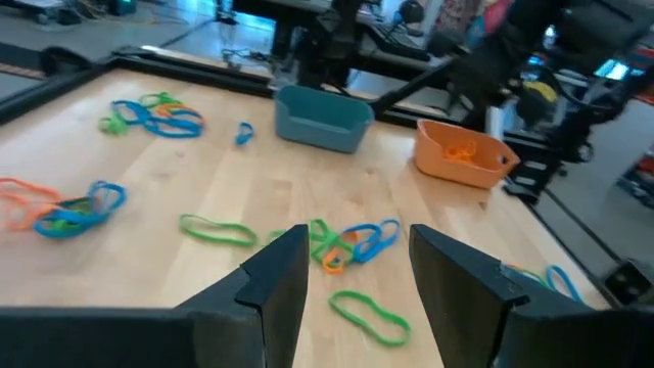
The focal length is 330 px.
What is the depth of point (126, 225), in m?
0.307
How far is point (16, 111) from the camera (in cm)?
41.0
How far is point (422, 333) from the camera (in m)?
0.282
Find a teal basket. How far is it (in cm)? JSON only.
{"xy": [305, 107], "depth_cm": 58.0}
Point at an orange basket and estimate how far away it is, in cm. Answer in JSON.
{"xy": [484, 156], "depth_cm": 58.1}
